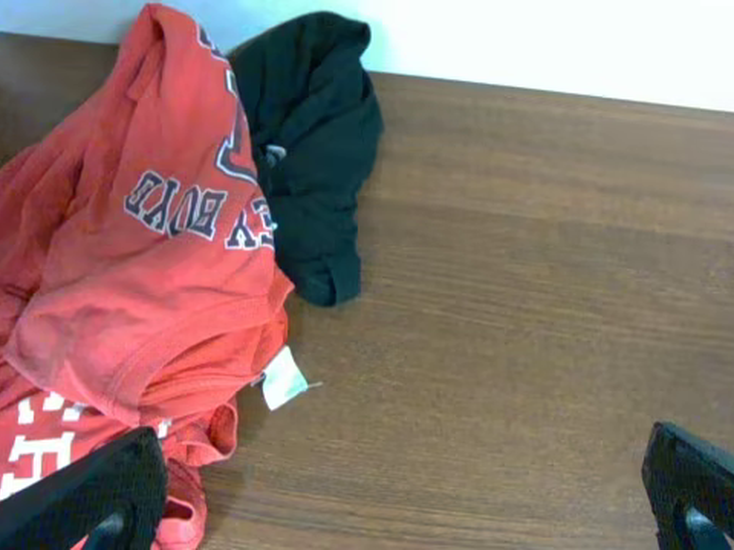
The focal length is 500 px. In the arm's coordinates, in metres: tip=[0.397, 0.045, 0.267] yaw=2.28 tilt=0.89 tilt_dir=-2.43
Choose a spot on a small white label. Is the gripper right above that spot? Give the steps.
Small white label: at (286, 382)
Spot straight below the gripper: (406, 489)
Gap right in the image ≈ -0.091 m
Gap up in the image ≈ 0.073 m
Image right, in the arm's axes = (cos(yaw), sin(yaw)) = (cos(2.28), sin(2.28)) = (-0.651, 0.759)
Image up, in the arm's axes = (-sin(yaw), cos(yaw)) = (-0.759, -0.651)
Move = gap right × image right + gap up × image up = -0.091 × (-0.651, 0.759) + 0.073 × (-0.759, -0.651) = (0.004, -0.117) m
New position = tip + move = (0.397, 0.045) + (0.004, -0.117) = (0.401, -0.072) m
Length of the move = √(0.004² + (-0.117)²) = 0.117 m
Lined up (within 0.02 m)? 0.117 ≥ 0.02, so no
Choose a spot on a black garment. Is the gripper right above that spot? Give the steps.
Black garment: at (303, 78)
Spot straight below the gripper: (406, 489)
Gap right in the image ≈ -0.092 m
Gap up in the image ≈ 0.326 m
Image right, in the arm's axes = (cos(yaw), sin(yaw)) = (cos(2.28), sin(2.28)) = (-0.651, 0.759)
Image up, in the arm's axes = (-sin(yaw), cos(yaw)) = (-0.759, -0.651)
Move = gap right × image right + gap up × image up = -0.092 × (-0.651, 0.759) + 0.326 × (-0.759, -0.651) = (-0.188, -0.282) m
New position = tip + move = (0.397, 0.045) + (-0.188, -0.282) = (0.209, -0.237) m
Length of the move = √((-0.188)² + (-0.282)²) = 0.339 m
Lined up (within 0.02 m)? 0.339 ≥ 0.02, so no
